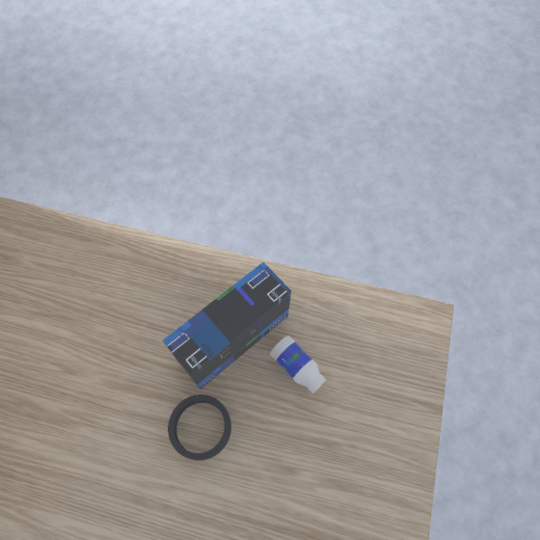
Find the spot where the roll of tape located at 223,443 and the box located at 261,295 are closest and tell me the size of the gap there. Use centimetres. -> 1.1
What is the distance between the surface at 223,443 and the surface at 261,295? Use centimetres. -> 22.7
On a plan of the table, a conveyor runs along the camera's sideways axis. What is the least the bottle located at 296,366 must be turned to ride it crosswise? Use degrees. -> 44
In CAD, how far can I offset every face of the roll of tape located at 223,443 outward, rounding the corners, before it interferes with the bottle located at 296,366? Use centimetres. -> 10.7
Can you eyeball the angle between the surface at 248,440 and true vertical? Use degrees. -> 90
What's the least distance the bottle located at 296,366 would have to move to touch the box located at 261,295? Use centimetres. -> 3.1
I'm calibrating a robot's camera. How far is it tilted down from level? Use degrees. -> 66
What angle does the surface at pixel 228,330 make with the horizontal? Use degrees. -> 0
